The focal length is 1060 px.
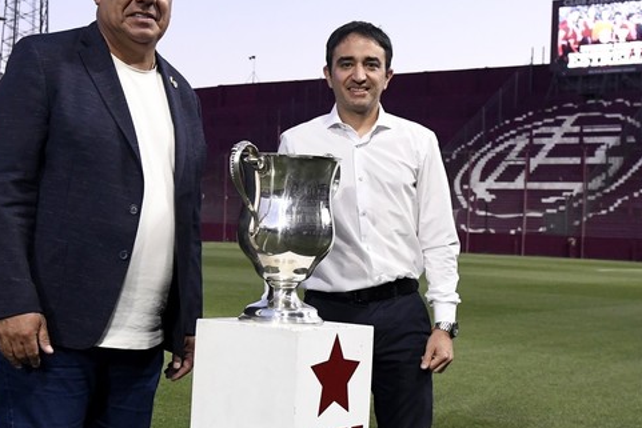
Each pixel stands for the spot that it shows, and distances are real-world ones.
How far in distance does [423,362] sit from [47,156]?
1.33 m

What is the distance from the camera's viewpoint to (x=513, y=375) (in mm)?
7768

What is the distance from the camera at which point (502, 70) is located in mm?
47580

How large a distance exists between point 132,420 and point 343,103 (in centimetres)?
116

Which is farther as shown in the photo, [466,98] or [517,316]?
[466,98]

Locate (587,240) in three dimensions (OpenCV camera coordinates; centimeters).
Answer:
(914, 92, 3660)

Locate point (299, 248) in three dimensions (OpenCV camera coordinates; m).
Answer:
(-0.05, 0.08, 2.49)

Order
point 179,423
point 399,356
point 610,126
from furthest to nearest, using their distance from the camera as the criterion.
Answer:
point 610,126, point 179,423, point 399,356

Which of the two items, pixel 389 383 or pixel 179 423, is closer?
pixel 389 383

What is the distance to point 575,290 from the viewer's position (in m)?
17.4

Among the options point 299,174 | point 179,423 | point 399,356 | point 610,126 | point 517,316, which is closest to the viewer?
point 299,174

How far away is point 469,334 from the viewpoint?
33.5ft

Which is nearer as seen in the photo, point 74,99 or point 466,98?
point 74,99

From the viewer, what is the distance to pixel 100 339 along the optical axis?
2614mm

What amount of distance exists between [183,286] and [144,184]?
0.29 metres

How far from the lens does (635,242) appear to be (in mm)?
35886

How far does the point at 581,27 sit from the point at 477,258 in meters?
17.6

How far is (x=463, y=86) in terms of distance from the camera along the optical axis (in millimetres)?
48721

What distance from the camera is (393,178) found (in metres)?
3.30

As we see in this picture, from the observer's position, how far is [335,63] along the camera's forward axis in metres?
3.25

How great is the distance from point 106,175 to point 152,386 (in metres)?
0.64

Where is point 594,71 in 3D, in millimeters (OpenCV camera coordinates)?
(11301, -5900, 44224)

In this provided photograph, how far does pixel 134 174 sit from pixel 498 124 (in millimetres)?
43879
